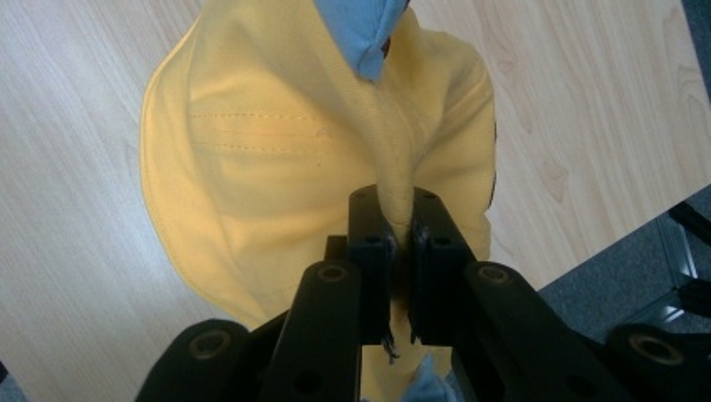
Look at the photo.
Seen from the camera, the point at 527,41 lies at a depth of 300 mm.
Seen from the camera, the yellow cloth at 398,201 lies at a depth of 92 mm.
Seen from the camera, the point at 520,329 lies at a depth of 57 mm.
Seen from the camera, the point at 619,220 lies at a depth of 335 mm.
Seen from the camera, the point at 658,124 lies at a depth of 337 mm.
